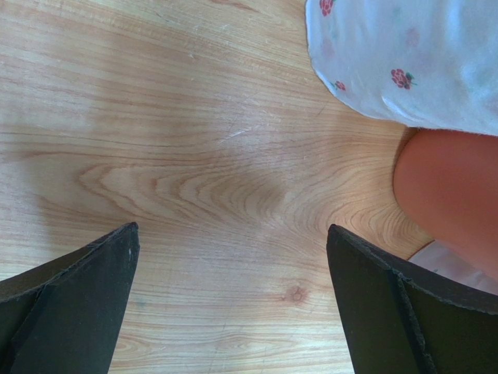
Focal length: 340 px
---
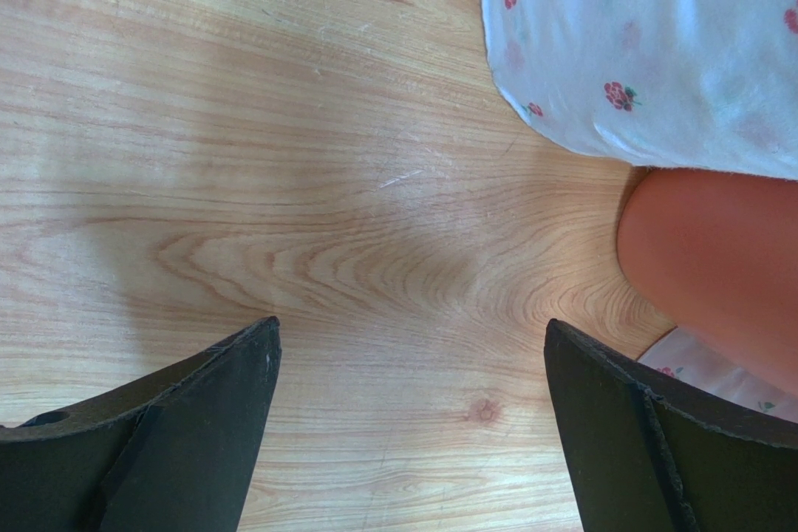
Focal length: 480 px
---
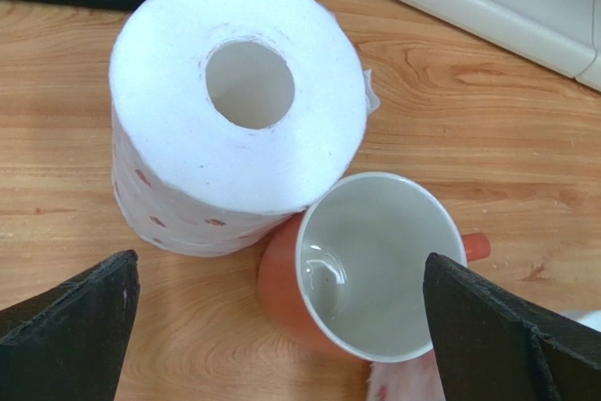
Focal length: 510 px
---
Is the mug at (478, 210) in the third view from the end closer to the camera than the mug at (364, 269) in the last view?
Yep.
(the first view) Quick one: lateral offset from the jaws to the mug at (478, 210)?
Right: 104 mm.
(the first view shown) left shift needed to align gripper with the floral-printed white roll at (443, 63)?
Nope.
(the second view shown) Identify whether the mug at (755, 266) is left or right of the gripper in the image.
Right.
